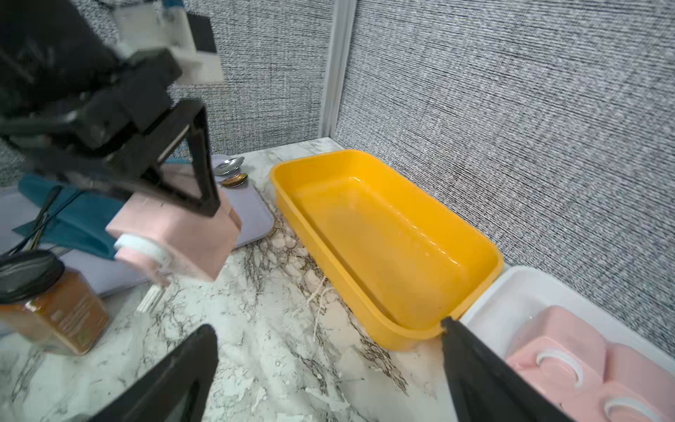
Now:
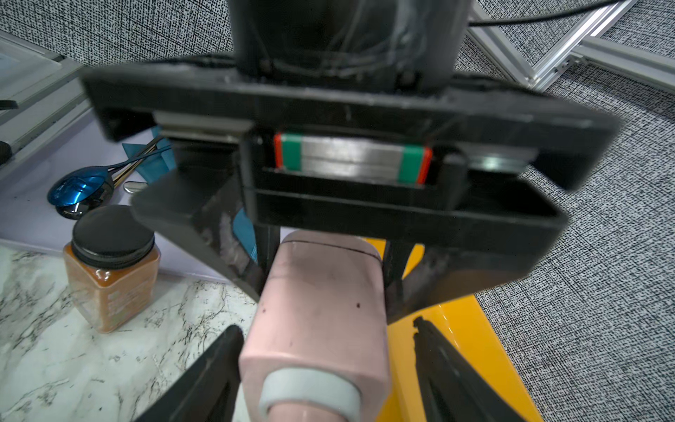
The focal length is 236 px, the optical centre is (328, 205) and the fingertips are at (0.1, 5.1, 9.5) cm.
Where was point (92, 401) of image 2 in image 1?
[99, 393]
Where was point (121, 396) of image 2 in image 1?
[122, 378]
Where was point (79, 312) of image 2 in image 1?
[53, 354]
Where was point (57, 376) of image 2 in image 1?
[61, 396]
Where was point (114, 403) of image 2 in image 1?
[119, 385]
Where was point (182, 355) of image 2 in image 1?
[159, 332]
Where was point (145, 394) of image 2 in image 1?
[141, 367]
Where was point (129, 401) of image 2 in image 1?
[130, 377]
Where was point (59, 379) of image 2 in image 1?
[64, 397]
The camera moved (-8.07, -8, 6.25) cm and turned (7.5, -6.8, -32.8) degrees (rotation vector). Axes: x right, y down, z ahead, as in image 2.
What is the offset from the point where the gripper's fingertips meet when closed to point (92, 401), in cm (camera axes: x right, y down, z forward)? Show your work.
Same point in image 1: (99, 393)
Lens distortion: small
Without the rotation = (99, 393) rotated by (-7.5, 6.8, 32.8) degrees = (67, 273)
Disparity in y = 273 - 401 = -128 px
Pixels from centre = 273 - 205 = 68 px
Depth = (focal length * move down - pixels from centre * move ahead) / disparity = (236 * (-8) - 68 * 6.25) / (-128) = (-1888 - 425) / (-128) = -2313 / (-128) = 18.1 cm
Right of the camera ≈ -18.2 cm
Down from the camera ≈ 14.1 cm
Offset = (right, down, depth) - fingertips = (-18.2, 14.1, 18.1) - (0.1, 5.1, 9.5) = (-18.3, 9.0, 8.6) cm
Between the fingers? no
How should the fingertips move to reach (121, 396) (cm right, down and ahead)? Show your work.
Same point in image 1: (122, 378)
Lens distortion: small
Without the rotation = (122, 378) rotated by (-7.5, 6.8, 32.8) degrees = (91, 273)
Disparity in y = 273 - 396 = -123 px
Pixels from centre = 273 - 205 = 68 px
Depth = (focal length * move down - pixels from centre * move ahead) / disparity = (236 * (-8) - 68 * 6.25) / (-123) = (-1888 - 425) / (-123) = -2313 / (-123) = 18.8 cm
Right of the camera ≈ -16.5 cm
Down from the camera ≈ 14.2 cm
Offset = (right, down, depth) - fingertips = (-16.5, 14.2, 18.8) - (0.1, 5.1, 9.5) = (-16.6, 9.1, 9.3) cm
Between the fingers? no
